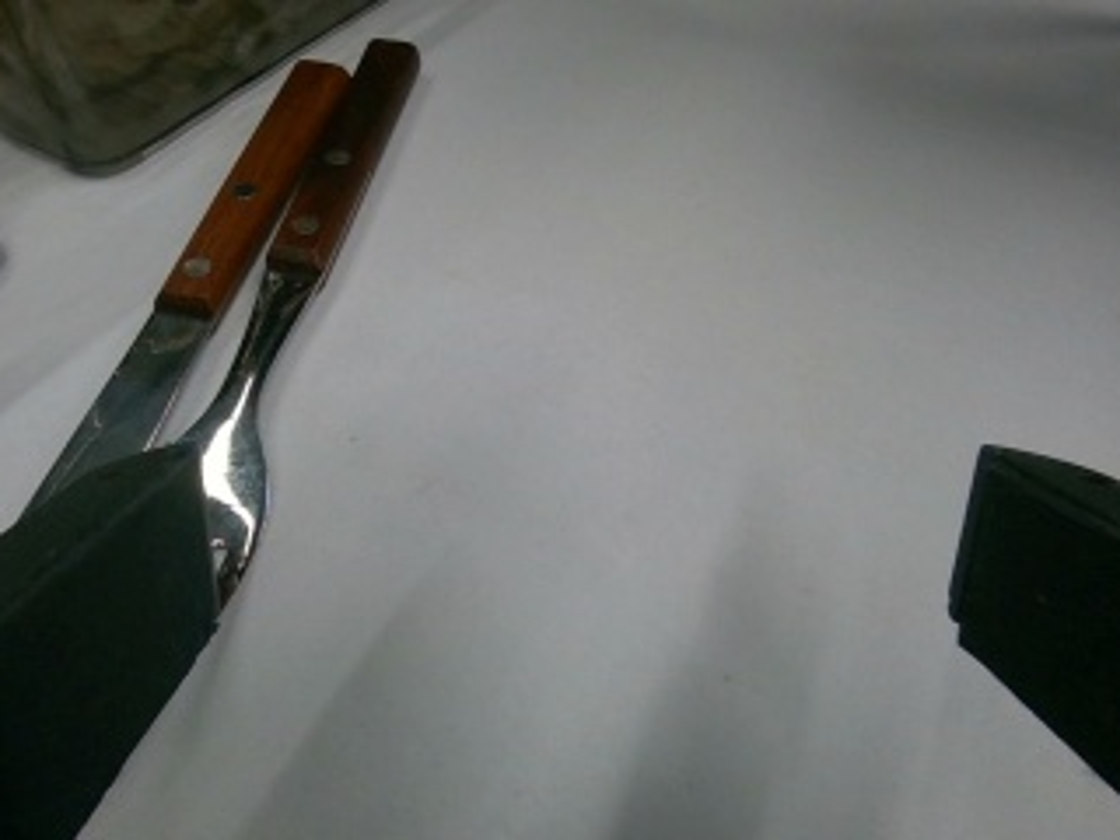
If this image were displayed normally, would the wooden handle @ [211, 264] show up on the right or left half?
left

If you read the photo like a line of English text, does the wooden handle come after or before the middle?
before

